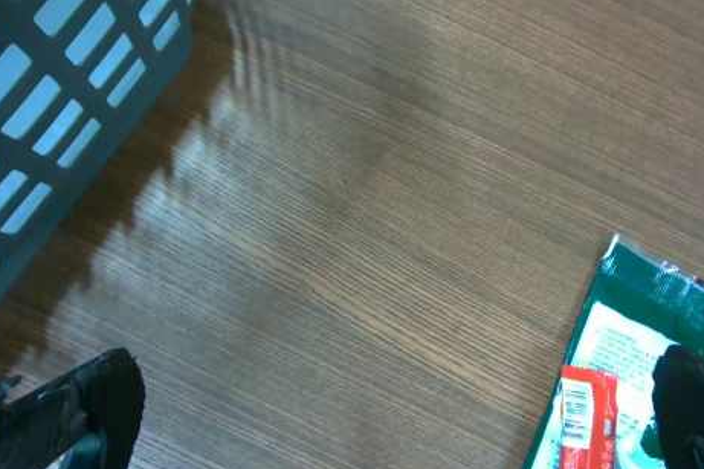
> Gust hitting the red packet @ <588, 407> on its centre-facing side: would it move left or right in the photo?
right
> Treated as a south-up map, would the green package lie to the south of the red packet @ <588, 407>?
yes
